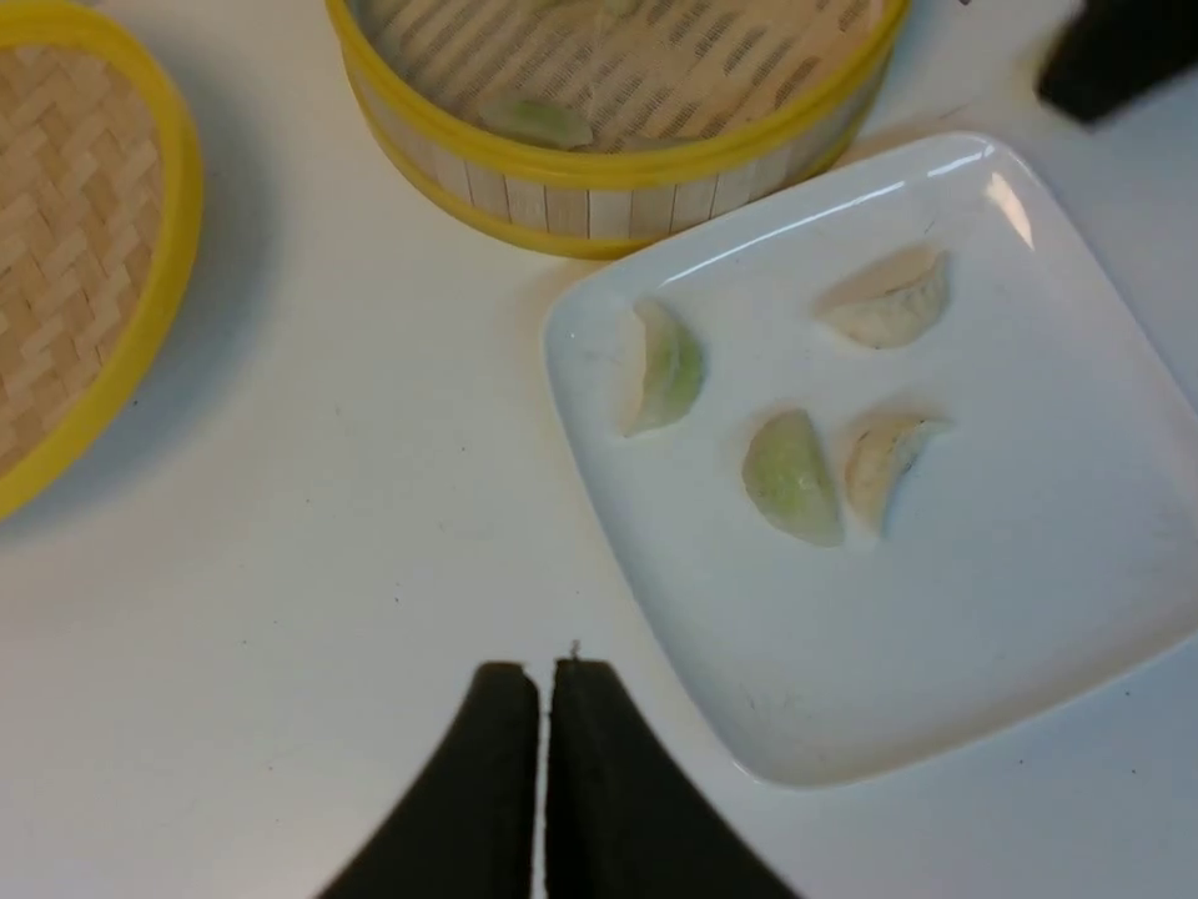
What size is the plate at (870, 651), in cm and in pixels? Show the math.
Actual span ≈ 23.5 cm
Opposite edges: (770, 199), (1024, 718)
Span in pixels = √((1024 − 770)² + (718 − 199)²) = 578 px
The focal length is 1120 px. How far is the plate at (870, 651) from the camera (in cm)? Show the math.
Depth = focal length × actual span ÷ span in pixels = 1120 × 23.5 ÷ 578 = 45.5 cm
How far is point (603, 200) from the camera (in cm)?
46.4
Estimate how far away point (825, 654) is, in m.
0.444
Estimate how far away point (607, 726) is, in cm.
9.9
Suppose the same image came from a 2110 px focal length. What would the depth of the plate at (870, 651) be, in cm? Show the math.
Depth = focal length × actual span ÷ span in pixels = 2110 × 23.5 ÷ 578 = 85.8 cm
